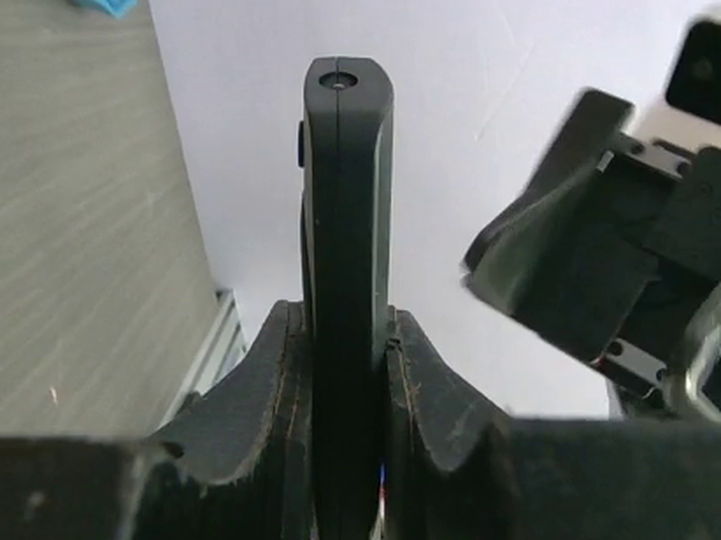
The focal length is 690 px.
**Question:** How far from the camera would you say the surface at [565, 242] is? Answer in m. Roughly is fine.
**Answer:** 0.27 m

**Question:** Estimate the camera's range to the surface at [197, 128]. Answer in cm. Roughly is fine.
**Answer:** 71 cm

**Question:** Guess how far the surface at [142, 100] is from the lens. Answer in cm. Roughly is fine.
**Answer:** 59 cm

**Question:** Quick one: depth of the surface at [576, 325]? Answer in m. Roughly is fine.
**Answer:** 0.26 m

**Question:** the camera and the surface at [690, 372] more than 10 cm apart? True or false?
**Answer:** True

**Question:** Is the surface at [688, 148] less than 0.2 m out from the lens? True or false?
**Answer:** False

